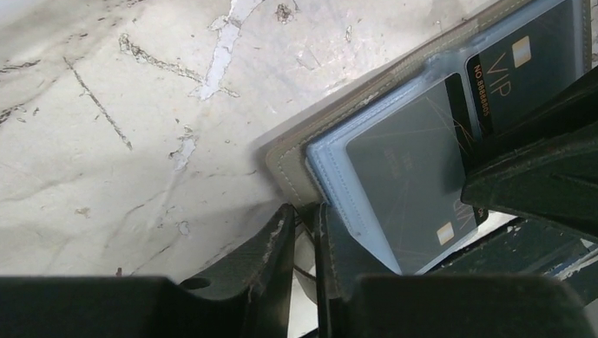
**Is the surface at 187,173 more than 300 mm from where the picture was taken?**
No.

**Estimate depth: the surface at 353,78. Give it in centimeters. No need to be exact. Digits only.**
14

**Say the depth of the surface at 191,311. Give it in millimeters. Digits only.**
39

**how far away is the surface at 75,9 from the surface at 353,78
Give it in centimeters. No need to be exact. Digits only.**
9

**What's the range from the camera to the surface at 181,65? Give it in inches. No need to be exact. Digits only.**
5

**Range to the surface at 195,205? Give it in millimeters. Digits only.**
142

